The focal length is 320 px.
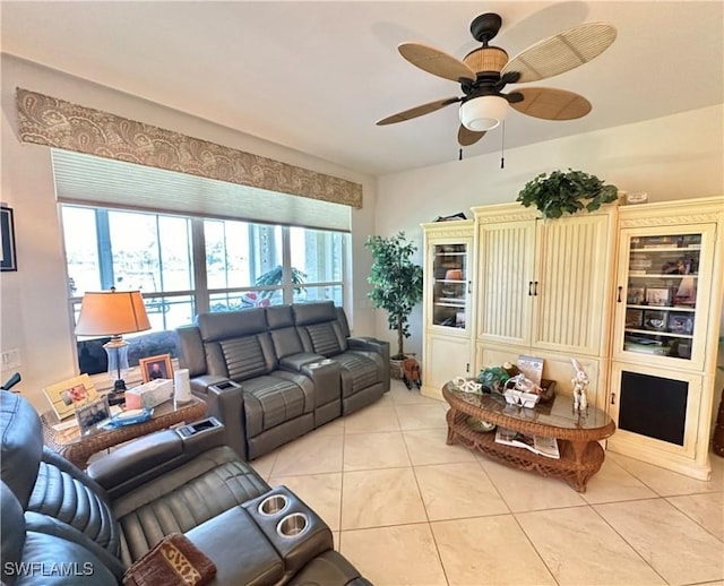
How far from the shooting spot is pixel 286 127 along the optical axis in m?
2.89

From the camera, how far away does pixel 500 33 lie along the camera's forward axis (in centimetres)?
174

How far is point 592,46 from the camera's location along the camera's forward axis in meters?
1.26

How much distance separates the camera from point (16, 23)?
163 centimetres

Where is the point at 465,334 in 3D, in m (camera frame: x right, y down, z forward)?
(1.08, 0.43, 3.38)

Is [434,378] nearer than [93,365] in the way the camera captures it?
No

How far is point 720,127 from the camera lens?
8.18 feet

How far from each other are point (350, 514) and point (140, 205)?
2692 millimetres

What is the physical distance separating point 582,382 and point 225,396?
261 cm

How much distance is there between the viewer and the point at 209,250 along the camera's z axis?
3104mm

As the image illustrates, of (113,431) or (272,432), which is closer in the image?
(113,431)

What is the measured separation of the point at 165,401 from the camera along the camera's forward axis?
2.04 m

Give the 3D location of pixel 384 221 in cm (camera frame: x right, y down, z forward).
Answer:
(32, -103, 464)

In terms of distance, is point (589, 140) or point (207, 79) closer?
point (207, 79)

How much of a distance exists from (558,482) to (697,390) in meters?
1.18

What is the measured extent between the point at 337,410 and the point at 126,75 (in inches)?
117

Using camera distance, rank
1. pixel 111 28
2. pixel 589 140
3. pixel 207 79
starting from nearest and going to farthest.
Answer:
pixel 111 28 → pixel 207 79 → pixel 589 140

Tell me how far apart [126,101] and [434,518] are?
349cm

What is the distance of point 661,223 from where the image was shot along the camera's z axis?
235 cm

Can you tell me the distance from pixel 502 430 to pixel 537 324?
0.99 metres

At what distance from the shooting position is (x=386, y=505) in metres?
2.05

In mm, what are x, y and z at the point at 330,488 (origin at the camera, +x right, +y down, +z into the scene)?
(-212, 1330, 2207)

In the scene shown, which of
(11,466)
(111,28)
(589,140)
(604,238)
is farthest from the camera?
(589,140)
